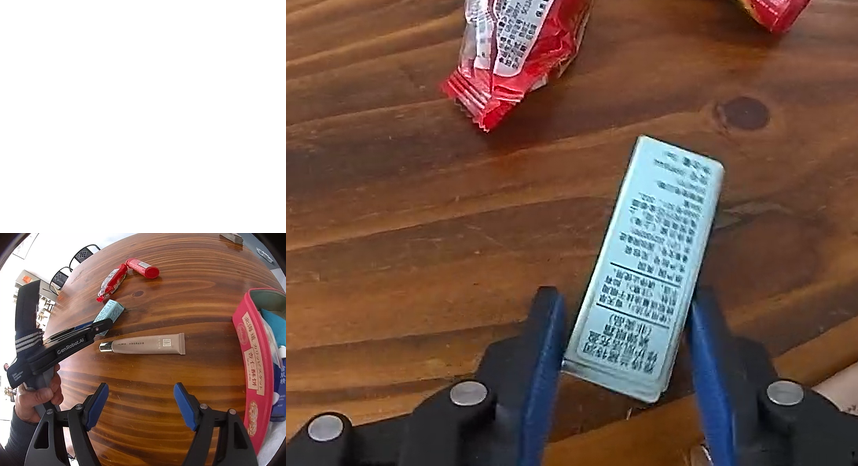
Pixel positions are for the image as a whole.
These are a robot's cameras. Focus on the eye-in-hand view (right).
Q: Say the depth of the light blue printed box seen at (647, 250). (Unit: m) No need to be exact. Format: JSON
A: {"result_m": 0.12}
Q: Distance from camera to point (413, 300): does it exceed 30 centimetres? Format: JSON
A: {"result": false}
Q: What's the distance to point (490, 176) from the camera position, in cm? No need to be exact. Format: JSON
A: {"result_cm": 14}
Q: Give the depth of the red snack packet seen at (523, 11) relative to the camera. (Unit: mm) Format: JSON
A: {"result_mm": 134}
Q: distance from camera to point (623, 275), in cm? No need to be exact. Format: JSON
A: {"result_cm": 11}
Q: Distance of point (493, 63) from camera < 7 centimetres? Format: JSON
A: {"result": false}
